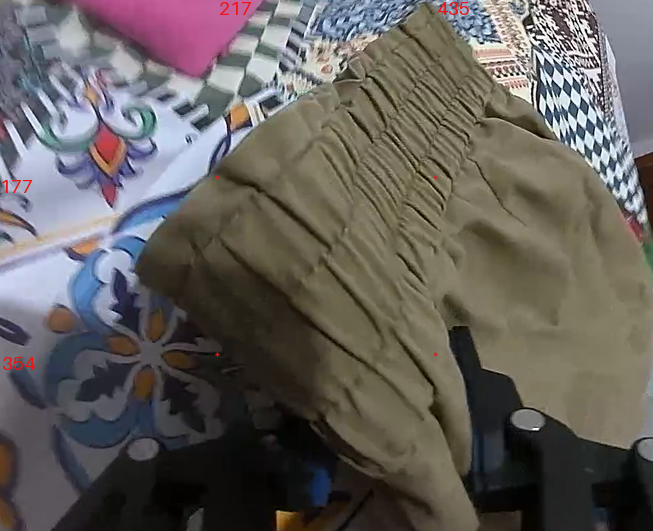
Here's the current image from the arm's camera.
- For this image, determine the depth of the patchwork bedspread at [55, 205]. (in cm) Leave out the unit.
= 11.5
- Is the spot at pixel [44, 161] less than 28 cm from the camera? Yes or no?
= yes
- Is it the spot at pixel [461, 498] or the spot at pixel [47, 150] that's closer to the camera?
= spot at pixel [461, 498]
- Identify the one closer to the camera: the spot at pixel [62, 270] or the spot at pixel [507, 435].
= spot at pixel [507, 435]
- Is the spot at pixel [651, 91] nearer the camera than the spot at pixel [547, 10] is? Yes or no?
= no
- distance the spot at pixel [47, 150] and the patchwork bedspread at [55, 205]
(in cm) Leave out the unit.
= 1.8
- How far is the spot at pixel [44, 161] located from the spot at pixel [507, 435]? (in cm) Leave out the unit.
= 15.0
